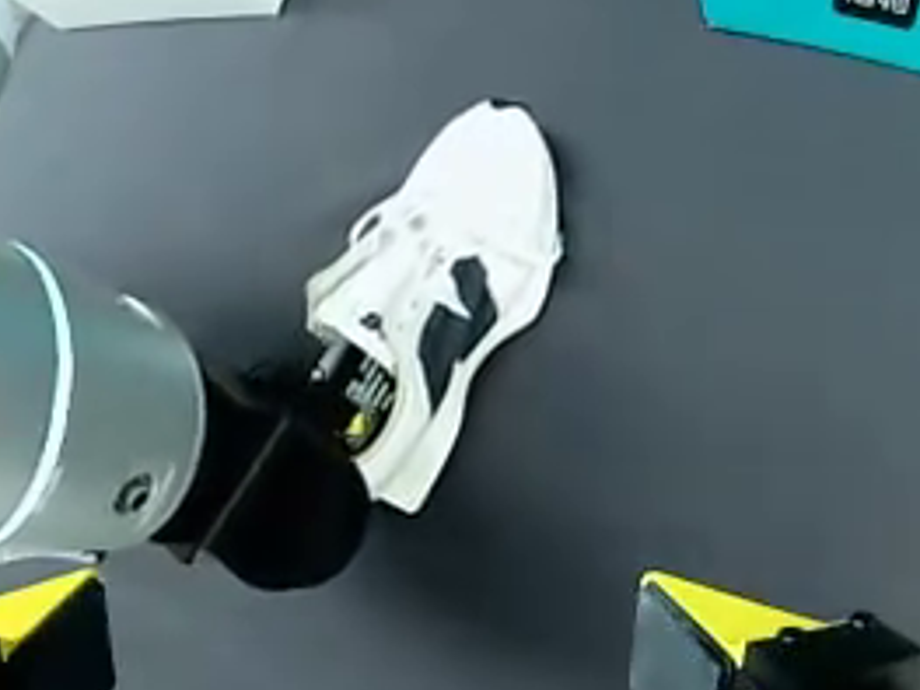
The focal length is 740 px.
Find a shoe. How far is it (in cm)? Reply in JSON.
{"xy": [442, 278], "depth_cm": 44.0}
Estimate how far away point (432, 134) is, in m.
0.55
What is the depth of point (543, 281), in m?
0.48
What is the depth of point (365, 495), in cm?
30.8
